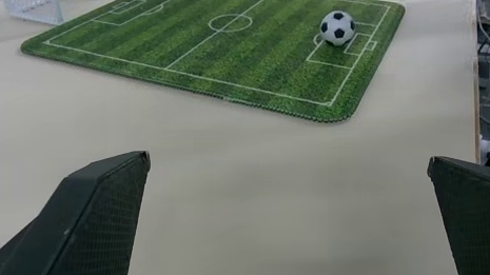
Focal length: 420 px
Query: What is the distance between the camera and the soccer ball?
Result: 0.276 meters
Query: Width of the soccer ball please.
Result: 0.022 meters
